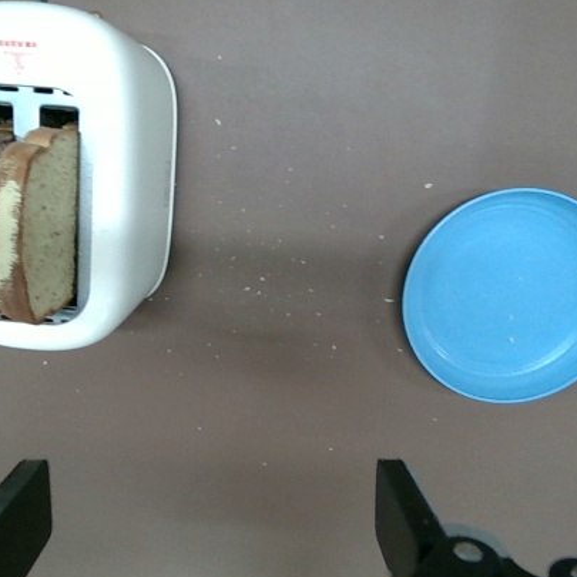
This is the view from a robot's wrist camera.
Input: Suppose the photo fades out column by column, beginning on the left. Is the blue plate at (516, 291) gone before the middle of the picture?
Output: no
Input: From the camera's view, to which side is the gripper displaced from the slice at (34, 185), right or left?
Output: right
